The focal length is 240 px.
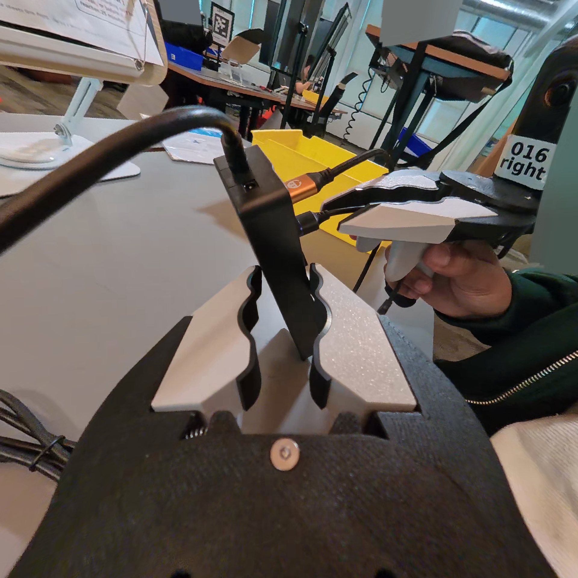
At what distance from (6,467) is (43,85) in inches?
177.58

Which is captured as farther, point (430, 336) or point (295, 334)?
point (430, 336)

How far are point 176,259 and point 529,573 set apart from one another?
299 millimetres

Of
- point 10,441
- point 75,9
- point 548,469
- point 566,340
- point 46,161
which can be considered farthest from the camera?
point 46,161

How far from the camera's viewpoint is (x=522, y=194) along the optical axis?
174mm

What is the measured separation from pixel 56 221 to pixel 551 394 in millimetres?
499

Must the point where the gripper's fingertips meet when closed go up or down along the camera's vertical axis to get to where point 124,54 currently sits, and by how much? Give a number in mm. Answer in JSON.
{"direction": "up", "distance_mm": 259}

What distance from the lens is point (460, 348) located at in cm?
151.9

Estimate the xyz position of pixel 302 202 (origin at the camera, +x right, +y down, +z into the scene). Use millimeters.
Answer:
(24, -148, 415)

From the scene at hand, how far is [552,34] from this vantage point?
133.41 inches

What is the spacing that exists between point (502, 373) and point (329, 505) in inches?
10.87

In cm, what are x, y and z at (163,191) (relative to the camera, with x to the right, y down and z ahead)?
(-19.4, -15.2, 37.6)

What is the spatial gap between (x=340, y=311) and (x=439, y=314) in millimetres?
222

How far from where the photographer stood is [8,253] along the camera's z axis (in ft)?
0.702

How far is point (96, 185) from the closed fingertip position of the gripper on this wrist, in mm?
344

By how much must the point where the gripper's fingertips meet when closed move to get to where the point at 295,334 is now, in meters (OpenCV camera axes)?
(0.004, 0.046, 0.014)

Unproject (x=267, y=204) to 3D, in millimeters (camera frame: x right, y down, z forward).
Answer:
(-8, -32, 90)

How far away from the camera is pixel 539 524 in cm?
15.3

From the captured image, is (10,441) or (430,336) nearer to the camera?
(10,441)

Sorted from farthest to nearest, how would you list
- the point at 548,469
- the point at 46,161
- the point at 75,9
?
the point at 46,161 > the point at 75,9 > the point at 548,469

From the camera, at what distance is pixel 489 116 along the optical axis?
4.011 metres

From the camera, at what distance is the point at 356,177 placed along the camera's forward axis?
551 millimetres

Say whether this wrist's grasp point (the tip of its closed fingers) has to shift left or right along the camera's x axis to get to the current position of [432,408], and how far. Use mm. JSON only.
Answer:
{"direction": "right", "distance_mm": 37}

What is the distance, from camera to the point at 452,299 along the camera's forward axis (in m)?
0.231

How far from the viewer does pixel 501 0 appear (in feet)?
12.913

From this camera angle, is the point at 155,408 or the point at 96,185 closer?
the point at 155,408

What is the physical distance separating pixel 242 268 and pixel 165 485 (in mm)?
262
